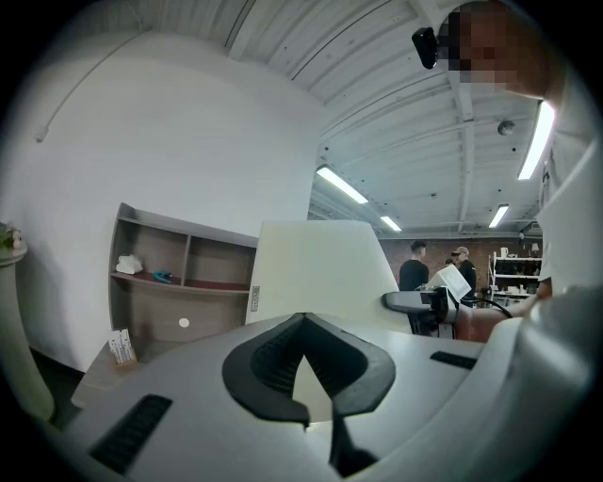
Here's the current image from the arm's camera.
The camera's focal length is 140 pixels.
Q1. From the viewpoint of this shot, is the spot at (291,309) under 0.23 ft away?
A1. No.

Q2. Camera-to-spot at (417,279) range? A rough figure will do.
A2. Approx. 5 ft.

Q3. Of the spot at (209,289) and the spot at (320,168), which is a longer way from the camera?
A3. The spot at (320,168).

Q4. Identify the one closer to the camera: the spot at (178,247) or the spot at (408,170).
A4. The spot at (178,247).

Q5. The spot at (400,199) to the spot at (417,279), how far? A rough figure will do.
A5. Approx. 8 ft.

